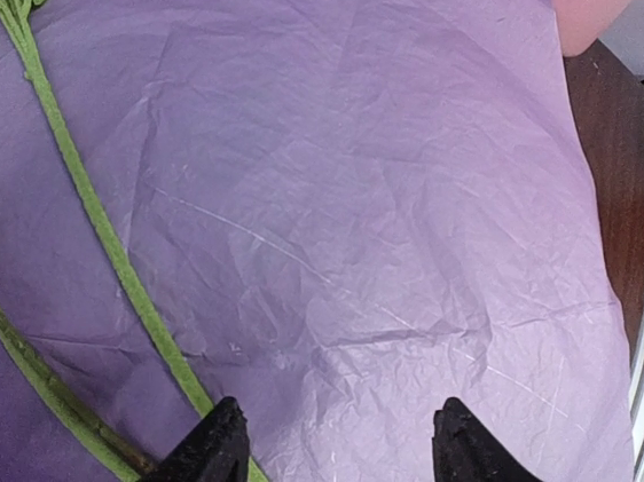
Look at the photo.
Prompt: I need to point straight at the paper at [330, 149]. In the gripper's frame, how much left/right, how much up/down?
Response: left by 0.01 m, then up by 0.04 m

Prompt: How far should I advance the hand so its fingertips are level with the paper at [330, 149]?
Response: approx. 0.12 m

